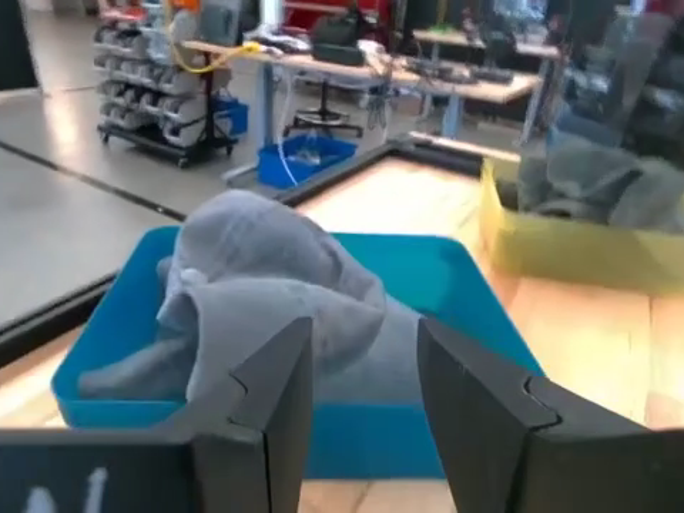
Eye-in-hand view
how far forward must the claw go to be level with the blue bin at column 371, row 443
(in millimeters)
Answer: 99 mm
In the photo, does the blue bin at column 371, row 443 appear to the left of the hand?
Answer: nope
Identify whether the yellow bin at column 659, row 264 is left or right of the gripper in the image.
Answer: right
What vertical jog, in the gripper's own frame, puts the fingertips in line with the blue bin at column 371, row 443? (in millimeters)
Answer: down by 117 mm
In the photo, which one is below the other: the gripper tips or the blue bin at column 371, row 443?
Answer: the blue bin at column 371, row 443
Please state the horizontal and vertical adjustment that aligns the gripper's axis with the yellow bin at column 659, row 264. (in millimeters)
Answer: right by 285 mm / down by 85 mm
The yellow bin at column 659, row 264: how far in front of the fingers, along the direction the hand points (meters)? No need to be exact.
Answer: 0.29 m
